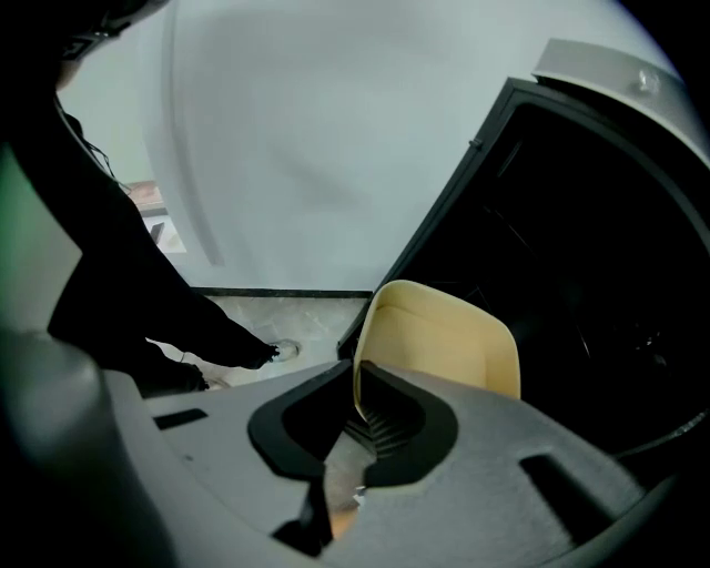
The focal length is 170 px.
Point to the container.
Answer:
(445, 338)

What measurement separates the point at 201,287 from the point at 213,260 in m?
0.31

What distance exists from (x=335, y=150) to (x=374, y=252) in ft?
1.53

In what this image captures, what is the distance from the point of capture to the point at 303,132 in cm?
35.1

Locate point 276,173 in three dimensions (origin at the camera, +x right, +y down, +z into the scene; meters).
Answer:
(-0.239, -0.322, 0.427)

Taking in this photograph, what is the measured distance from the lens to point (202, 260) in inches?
23.64

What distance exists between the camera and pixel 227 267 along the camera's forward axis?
68.3cm

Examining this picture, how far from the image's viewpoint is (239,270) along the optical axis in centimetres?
71.1

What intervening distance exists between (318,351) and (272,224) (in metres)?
0.65

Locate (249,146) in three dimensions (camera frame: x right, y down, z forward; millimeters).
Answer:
(-296, -370, 343)

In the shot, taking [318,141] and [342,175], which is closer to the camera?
[318,141]

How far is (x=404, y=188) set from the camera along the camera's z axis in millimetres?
540

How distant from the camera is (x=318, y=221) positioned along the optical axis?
60.0 cm

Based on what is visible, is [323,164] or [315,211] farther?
[315,211]

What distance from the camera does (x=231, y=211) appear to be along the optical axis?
0.48 metres

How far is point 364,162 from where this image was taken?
1.478ft

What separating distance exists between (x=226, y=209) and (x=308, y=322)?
2.248 feet

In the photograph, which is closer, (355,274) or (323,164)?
(323,164)
